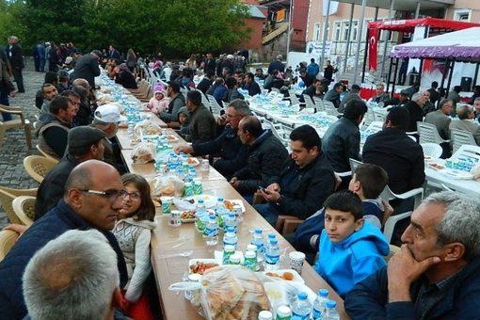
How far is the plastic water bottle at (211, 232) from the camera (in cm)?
301.2
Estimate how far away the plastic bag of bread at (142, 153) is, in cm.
513.7
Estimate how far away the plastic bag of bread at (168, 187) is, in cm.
387.3
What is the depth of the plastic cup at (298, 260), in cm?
261.3
